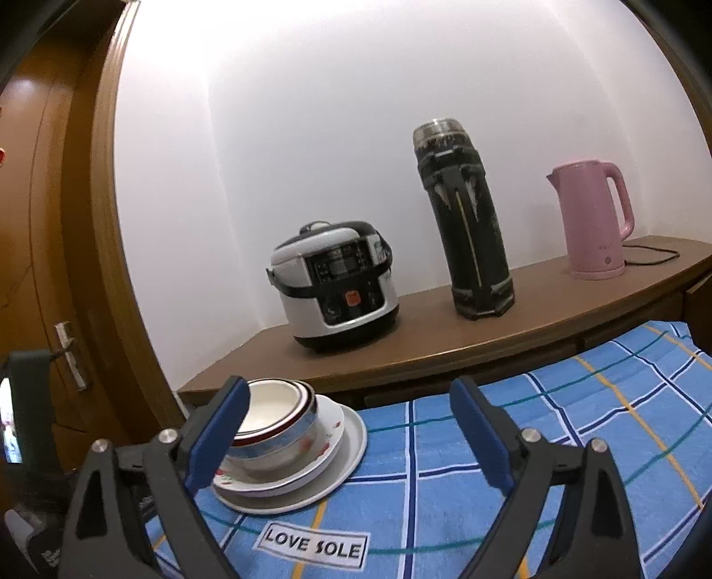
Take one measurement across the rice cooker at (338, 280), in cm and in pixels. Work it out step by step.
Physical size ≈ 20.1 cm
Opposite edges: (283, 305), (391, 257)
Size in the image = √((391 - 283)² + (305 - 257)²) = 118 px
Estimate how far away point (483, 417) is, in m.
0.079
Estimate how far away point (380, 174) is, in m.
0.662
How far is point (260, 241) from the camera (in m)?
0.772
